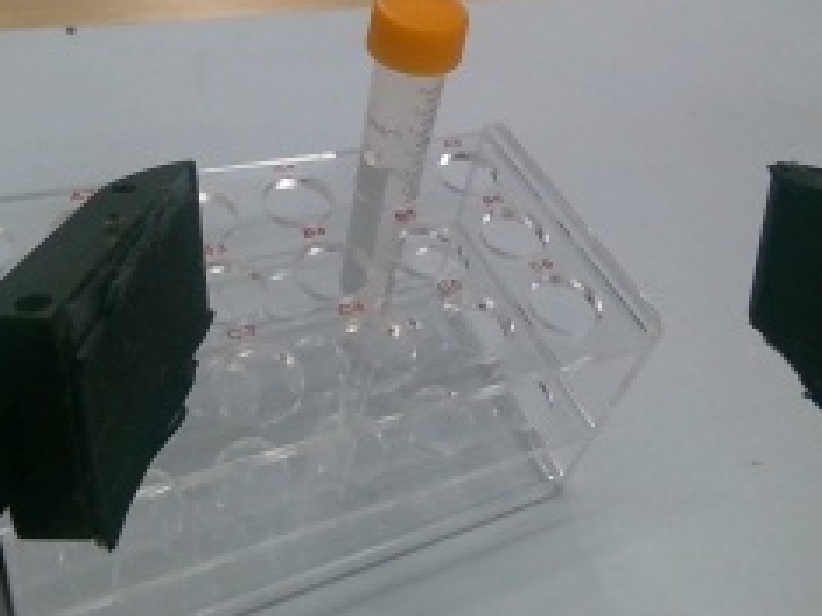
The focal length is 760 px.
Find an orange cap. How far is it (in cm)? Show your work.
Position in the image: (421, 15)
Endpoints: (373, 23), (463, 38)
Apparent size = √((463 - 373)² + (38 - 23)²) = 91 px
True size ≈ 1.9 cm
Distance from the camera = focal length × true size / apparent size = 760 × 1.9 / 91 = 15.9 cm
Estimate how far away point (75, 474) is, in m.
0.07
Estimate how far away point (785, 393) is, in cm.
25.8
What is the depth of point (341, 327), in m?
0.16
